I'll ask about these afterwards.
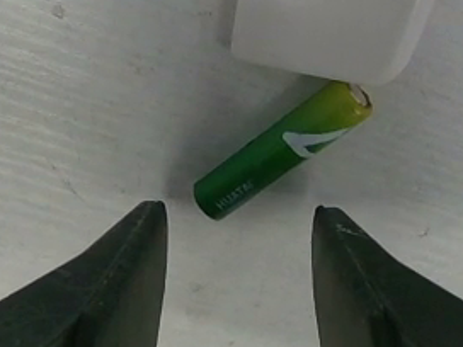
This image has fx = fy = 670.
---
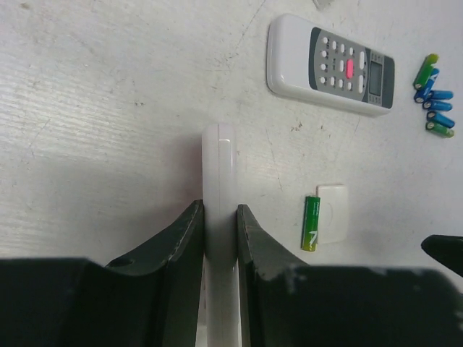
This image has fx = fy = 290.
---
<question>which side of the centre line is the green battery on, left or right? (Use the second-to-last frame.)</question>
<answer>Right.</answer>
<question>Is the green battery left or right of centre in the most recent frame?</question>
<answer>Right.</answer>
